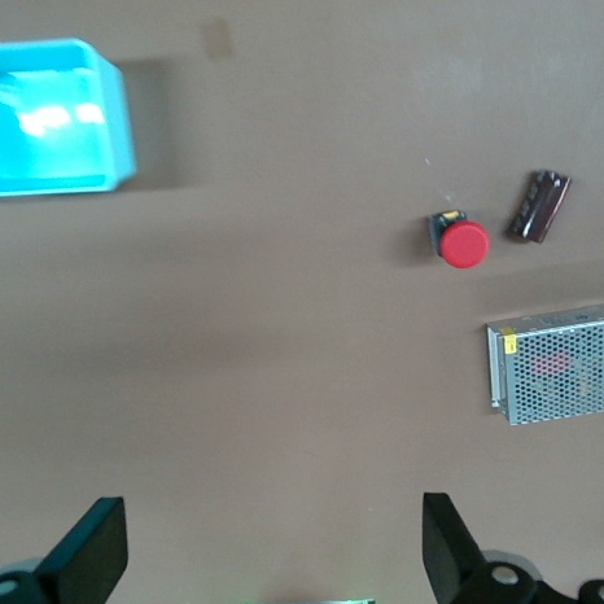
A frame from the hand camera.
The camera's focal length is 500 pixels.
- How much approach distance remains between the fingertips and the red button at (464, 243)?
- Close to 0.249 m.
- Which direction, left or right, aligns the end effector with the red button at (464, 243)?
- Right!
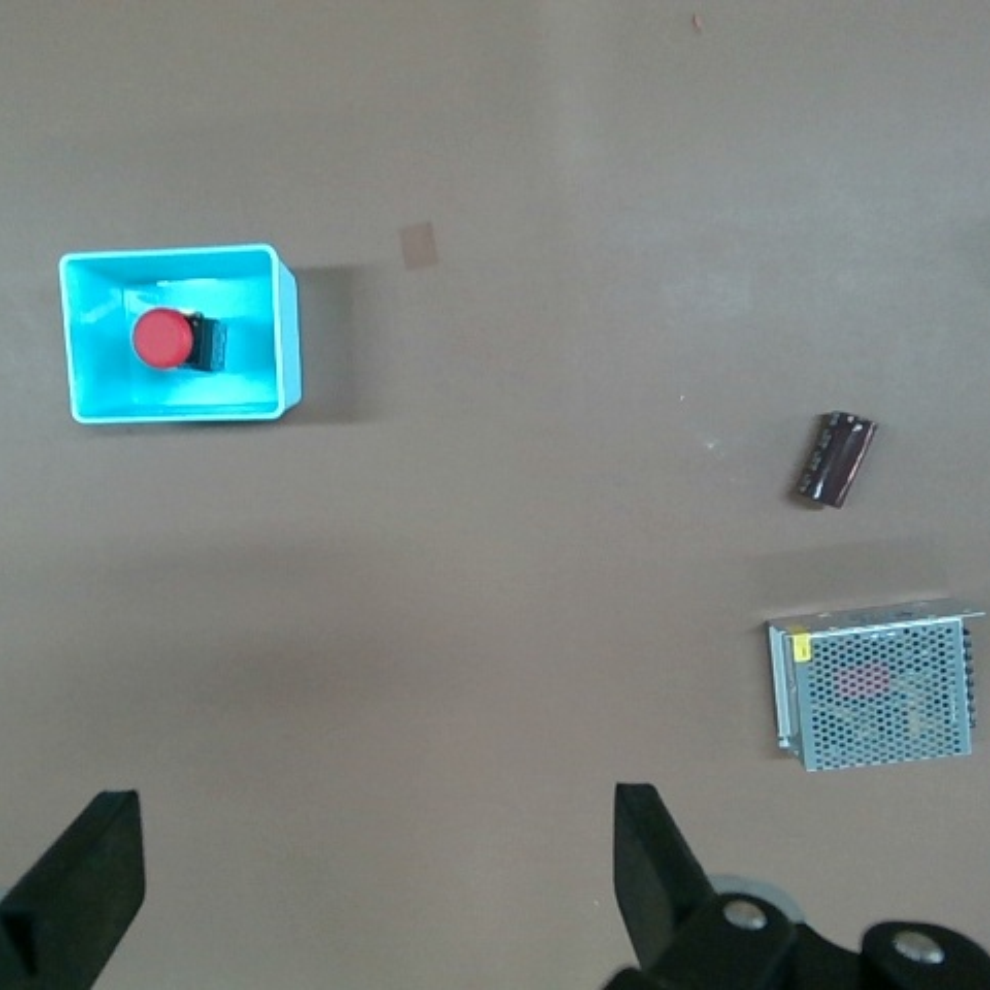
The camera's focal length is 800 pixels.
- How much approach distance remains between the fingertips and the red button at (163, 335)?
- Close to 0.348 m.
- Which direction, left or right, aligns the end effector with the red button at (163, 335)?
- Left!
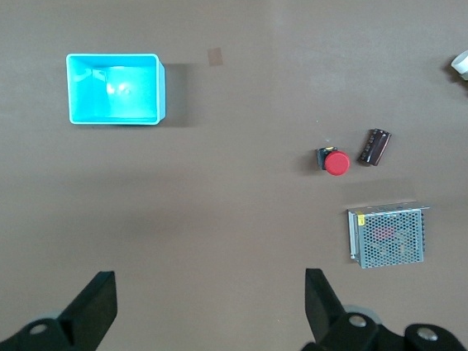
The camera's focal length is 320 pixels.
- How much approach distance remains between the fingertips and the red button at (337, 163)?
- Close to 0.338 m.
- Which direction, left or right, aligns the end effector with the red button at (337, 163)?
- Right!
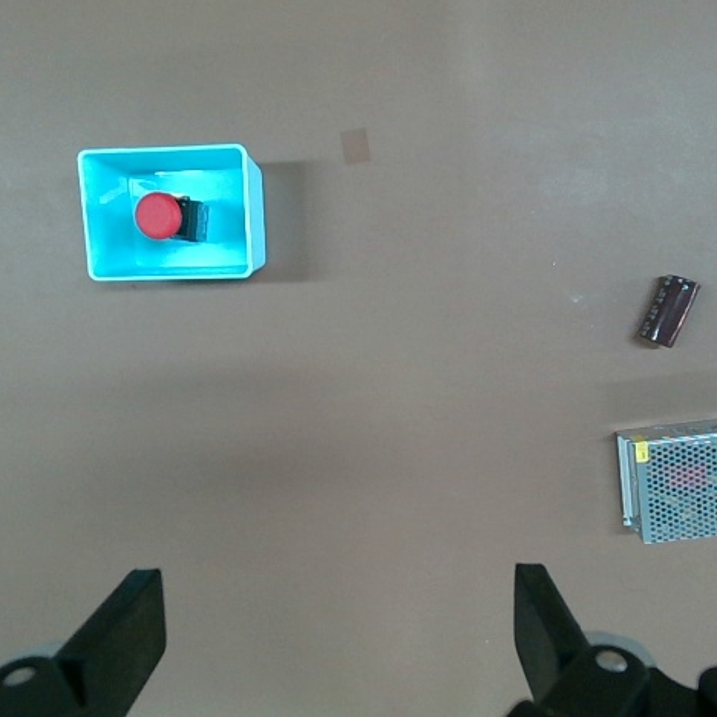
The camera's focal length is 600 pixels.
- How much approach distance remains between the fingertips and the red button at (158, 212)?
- Close to 0.331 m.
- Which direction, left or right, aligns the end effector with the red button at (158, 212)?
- Left!
